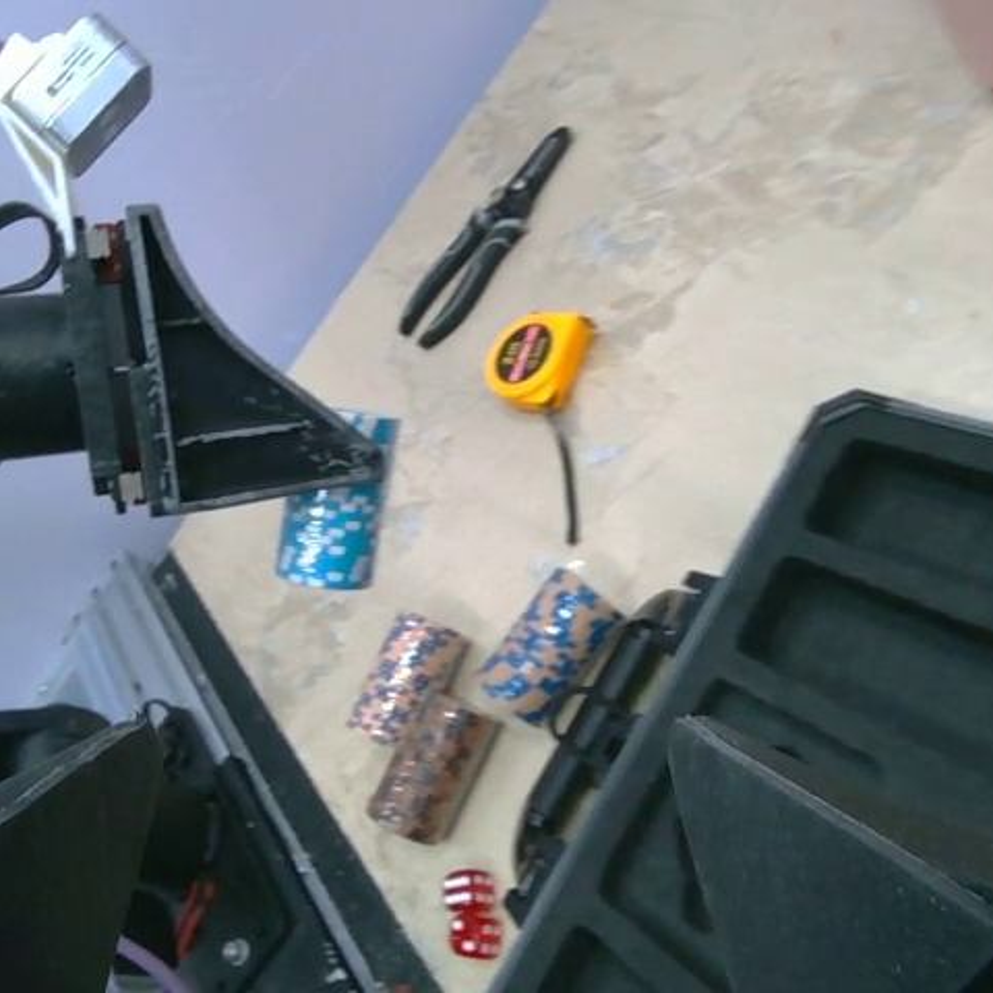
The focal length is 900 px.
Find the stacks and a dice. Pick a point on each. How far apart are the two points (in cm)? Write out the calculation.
Stacks: pixel (433, 766), depth ≈ 42.7 cm
Dice: pixel (472, 900), depth ≈ 40.6 cm
Offset across the image ≈ 5.8 cm
Depth offset = 42.7 − 40.6 = 2.1 cm
Distance = √(offset across the image² + depth offset²) = √(5.8² + 2.1²) = 6.2 cm
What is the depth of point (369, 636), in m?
0.544
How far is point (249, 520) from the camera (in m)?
0.684
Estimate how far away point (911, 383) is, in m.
0.384
